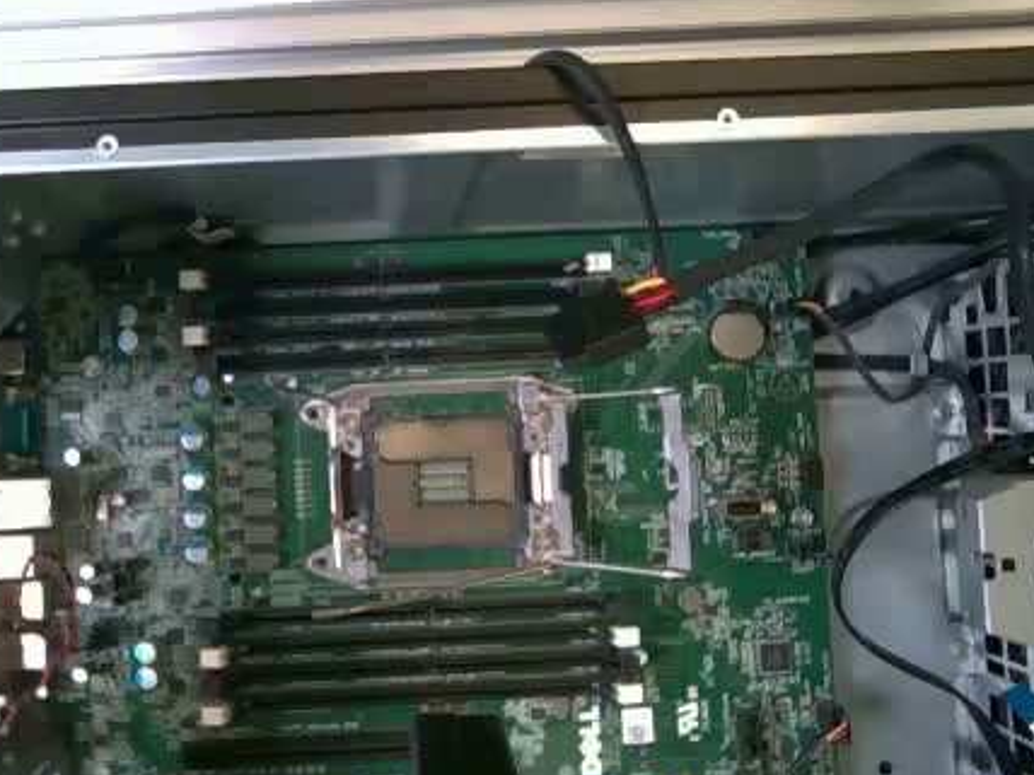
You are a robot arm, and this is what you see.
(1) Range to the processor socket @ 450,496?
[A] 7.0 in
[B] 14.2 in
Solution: B
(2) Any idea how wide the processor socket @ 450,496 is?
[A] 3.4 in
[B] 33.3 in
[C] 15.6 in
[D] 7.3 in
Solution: A
